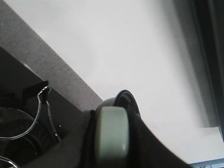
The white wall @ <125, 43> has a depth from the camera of 46 centimeters.
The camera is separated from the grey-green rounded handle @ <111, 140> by 9 centimeters.
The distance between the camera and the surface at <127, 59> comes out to 50 centimeters.
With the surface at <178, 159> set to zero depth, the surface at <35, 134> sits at 23 centimeters.
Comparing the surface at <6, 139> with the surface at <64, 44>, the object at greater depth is the surface at <64, 44>.
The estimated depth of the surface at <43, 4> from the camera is 39 centimeters.
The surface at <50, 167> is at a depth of 7 centimeters.
